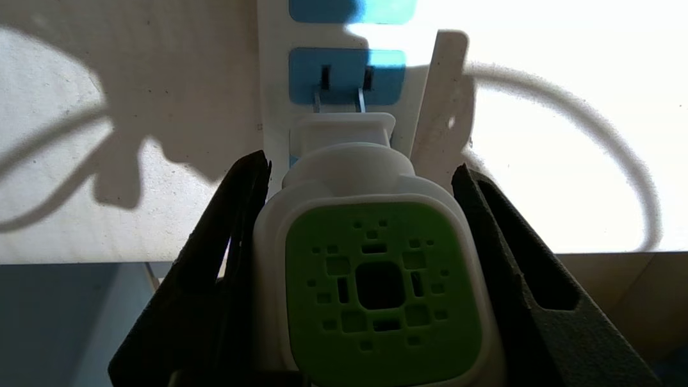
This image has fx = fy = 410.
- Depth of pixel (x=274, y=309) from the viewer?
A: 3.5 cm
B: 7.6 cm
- B
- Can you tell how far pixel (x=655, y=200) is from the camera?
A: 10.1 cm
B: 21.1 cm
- B
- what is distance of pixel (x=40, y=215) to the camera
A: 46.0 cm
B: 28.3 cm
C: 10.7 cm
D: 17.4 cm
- D
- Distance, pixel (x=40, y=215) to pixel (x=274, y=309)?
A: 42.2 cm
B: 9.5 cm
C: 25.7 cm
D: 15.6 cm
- D
